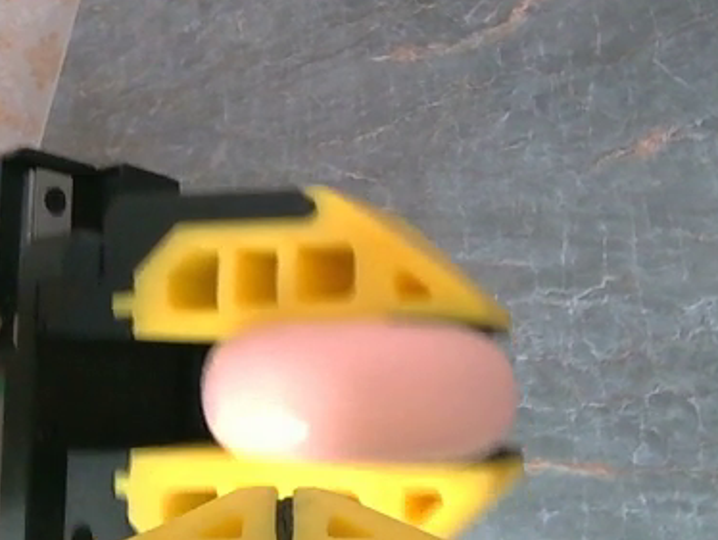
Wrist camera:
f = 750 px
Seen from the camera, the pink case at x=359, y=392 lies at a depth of 109 millimetres.
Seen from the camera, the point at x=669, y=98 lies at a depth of 395 millimetres.
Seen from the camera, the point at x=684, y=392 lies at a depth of 376 millimetres.
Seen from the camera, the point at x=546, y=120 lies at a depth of 429 millimetres.
